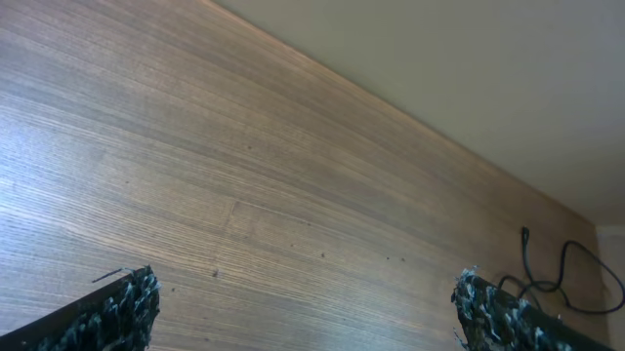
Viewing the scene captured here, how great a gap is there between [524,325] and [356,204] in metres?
0.448

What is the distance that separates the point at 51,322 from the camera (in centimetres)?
6.1

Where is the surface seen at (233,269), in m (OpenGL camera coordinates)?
(-0.101, -0.119, -0.402)

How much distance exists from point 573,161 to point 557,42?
1.109 feet

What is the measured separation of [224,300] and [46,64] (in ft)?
1.142

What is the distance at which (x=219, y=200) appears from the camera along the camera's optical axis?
1.364 feet

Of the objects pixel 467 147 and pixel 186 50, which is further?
pixel 467 147

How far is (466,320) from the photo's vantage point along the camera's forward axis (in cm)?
9.4

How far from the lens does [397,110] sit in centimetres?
61.7

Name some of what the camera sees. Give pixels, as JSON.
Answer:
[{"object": "looping strand", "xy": [547, 286]}]

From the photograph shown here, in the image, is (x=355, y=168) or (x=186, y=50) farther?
(x=355, y=168)

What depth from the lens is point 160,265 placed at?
1.201 ft

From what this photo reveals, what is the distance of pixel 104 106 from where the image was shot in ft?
1.250

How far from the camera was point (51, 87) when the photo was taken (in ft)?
1.184

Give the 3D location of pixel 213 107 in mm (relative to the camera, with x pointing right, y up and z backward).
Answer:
(-140, 97, -445)

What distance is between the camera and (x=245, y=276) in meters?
0.407

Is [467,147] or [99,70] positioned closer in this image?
[99,70]

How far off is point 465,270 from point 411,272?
0.135m
